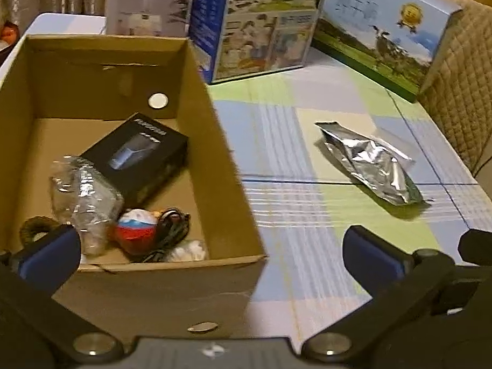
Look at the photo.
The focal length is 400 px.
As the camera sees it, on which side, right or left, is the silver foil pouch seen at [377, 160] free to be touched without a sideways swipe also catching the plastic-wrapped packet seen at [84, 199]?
right
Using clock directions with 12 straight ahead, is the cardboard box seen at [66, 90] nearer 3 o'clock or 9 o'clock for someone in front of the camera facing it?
3 o'clock
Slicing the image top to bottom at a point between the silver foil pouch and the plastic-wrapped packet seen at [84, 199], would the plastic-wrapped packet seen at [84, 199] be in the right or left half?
left
